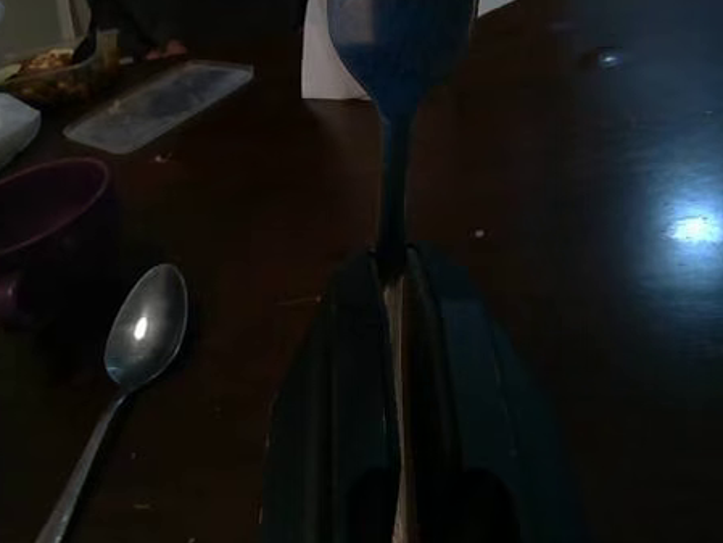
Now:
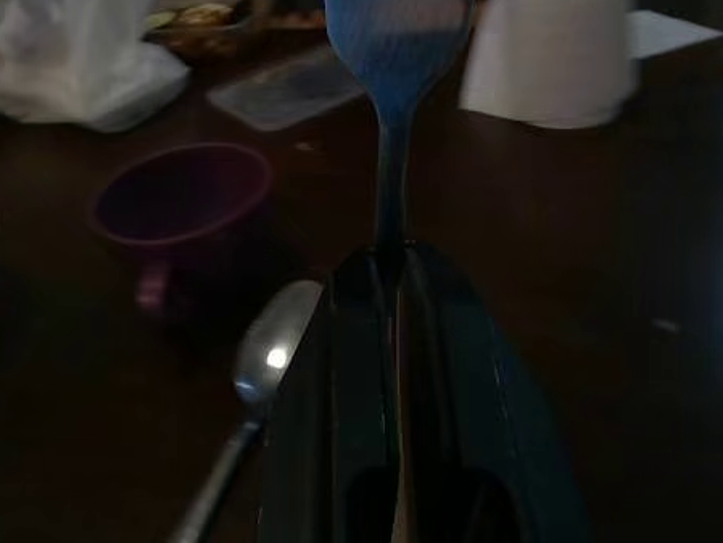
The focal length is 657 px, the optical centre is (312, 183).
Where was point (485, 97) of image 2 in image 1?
[317, 84]
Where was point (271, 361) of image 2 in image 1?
[132, 339]
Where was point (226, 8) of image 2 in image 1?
[71, 51]
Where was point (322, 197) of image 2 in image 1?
[180, 197]
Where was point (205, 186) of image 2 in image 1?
[56, 203]
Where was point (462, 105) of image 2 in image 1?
[302, 95]
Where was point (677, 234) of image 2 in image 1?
[488, 161]
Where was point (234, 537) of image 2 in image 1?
[112, 497]
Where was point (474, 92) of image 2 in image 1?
[306, 82]
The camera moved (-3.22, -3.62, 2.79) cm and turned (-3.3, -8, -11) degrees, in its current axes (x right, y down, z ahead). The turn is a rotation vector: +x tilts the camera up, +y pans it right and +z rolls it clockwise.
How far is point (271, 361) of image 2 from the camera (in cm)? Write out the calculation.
In image 1: (132, 339)
Lens distortion: small
Without the rotation = (132, 339) rotated by (3.3, 8, 11) degrees = (207, 269)
Parallax in y = 269 - 361 = -92 px
Pixels from centre = 269 - 183 = 86 px
Depth = (focal length * move down - pixels from centre * move ahead) / parallax = (657 * (-3.62) - 86 * 2.79) / (-92) = (-2378.34 - 239.94) / (-92) = -2618.28 / (-92) = 28.5 cm
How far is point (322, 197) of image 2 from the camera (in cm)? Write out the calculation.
In image 1: (180, 197)
Lens distortion: small
Without the rotation = (180, 197) rotated by (3.3, 8, 11) degrees = (276, 143)
Parallax in y = 143 - 197 = -54 px
Pixels from centre = 143 - 183 = -40 px
Depth = (focal length * move down - pixels from centre * move ahead) / parallax = (657 * (-3.62) - (-40) * 2.79) / (-54) = (-2378.34 - (-111.6)) / (-54) = -2266.74 / (-54) = 42.0 cm
